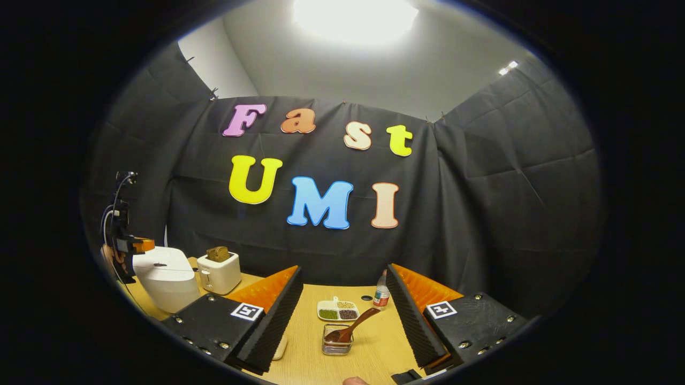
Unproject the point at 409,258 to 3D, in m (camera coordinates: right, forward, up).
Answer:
(0.385, 0.904, -0.424)

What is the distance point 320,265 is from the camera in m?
0.903

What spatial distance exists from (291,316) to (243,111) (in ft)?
4.544

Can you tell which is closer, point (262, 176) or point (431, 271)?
point (431, 271)

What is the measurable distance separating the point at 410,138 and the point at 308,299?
4.544ft

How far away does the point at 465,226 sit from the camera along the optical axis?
761 millimetres

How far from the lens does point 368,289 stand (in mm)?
745

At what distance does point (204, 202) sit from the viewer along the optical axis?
816mm

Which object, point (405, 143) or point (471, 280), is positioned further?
point (405, 143)

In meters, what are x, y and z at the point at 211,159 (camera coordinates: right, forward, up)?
(-0.863, 0.855, 0.260)

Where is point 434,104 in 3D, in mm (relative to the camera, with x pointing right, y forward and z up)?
(1393, 2046, 1577)

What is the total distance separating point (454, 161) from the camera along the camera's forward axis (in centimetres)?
102.3

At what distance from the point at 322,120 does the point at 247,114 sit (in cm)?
56.0

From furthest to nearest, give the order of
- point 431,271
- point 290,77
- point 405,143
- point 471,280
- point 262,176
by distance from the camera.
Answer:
1. point 290,77
2. point 405,143
3. point 262,176
4. point 431,271
5. point 471,280

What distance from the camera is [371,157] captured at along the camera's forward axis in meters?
1.124

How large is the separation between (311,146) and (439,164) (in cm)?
91.7

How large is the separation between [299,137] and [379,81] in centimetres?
184.7

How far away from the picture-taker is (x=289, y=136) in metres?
1.020

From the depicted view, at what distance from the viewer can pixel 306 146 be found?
3.441 ft

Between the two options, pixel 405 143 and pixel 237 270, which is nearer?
pixel 237 270

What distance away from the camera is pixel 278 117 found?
1012 millimetres

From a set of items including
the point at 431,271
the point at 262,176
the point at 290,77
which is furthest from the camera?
the point at 290,77

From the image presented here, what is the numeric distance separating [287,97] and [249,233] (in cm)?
110.3
